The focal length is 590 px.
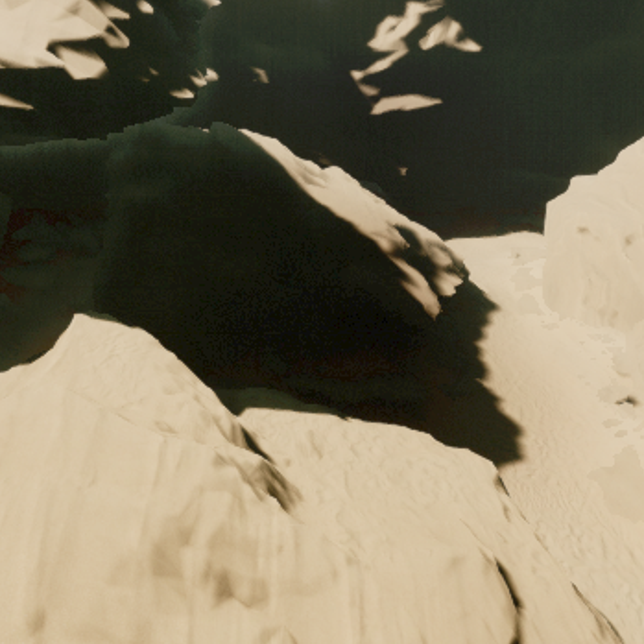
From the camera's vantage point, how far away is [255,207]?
95.1ft

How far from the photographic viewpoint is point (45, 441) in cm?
1063

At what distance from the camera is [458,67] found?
5788 centimetres

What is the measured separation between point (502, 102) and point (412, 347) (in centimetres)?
4112

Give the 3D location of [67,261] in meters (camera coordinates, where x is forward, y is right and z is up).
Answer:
(41.04, -17.49, 4.33)

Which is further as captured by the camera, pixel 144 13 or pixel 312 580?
pixel 144 13

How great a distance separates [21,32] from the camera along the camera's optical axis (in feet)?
51.3

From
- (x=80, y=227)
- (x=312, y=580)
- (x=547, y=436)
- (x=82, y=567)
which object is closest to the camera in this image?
(x=82, y=567)

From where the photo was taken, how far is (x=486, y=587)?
11.4 m

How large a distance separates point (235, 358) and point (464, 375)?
11523 mm

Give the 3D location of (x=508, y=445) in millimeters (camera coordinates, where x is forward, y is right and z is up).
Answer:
(25975, 8156, -5305)

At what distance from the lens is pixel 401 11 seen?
2198 inches

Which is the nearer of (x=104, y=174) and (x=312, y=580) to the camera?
(x=312, y=580)

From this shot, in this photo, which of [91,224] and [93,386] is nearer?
[93,386]

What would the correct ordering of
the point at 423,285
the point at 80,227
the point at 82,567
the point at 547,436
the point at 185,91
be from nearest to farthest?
the point at 82,567
the point at 185,91
the point at 547,436
the point at 423,285
the point at 80,227

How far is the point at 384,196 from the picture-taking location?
227ft

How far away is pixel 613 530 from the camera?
72.8 feet

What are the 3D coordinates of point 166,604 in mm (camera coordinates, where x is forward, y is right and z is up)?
(9609, -2390, -4342)

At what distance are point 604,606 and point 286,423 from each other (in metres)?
12.1

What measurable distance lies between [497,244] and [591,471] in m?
37.6

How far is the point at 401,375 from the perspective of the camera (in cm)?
2842

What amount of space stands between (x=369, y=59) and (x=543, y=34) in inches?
722

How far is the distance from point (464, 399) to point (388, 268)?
727 cm
